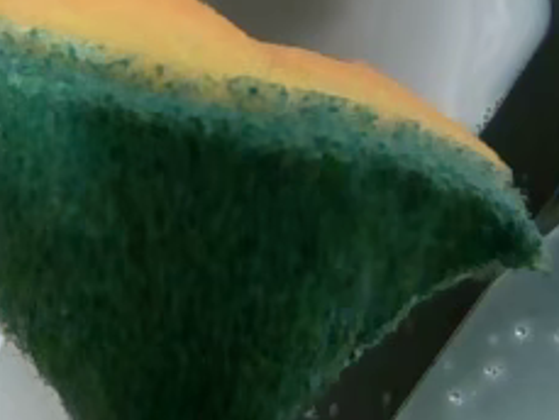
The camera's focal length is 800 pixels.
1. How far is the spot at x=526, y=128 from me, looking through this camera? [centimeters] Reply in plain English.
The spot at x=526, y=128 has a depth from the camera of 23.9 cm.
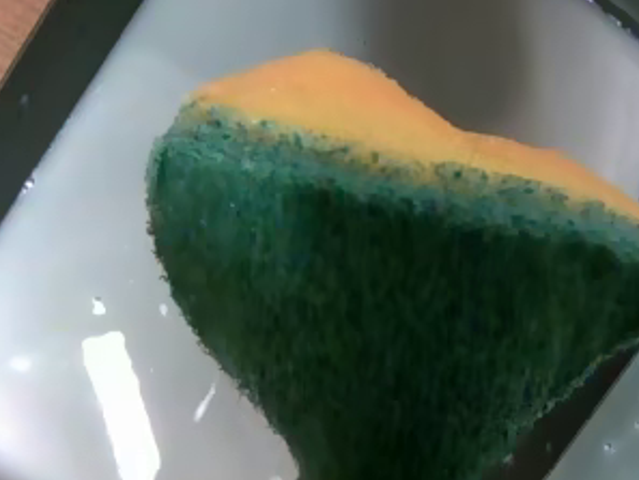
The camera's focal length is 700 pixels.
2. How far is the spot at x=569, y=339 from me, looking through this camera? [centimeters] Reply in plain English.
The spot at x=569, y=339 has a depth from the camera of 6.6 cm.
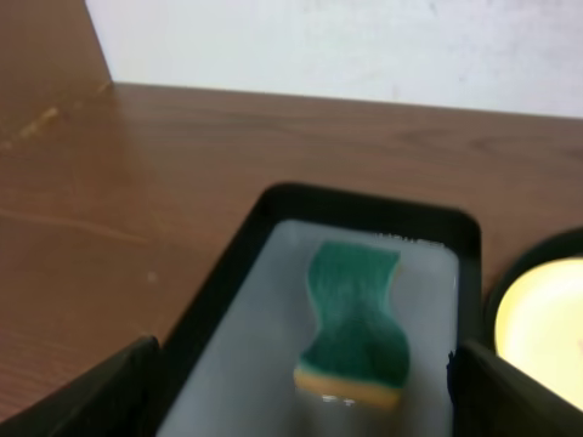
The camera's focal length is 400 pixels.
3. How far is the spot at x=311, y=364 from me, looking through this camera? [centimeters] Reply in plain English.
The spot at x=311, y=364 has a depth from the camera of 24.1 cm.
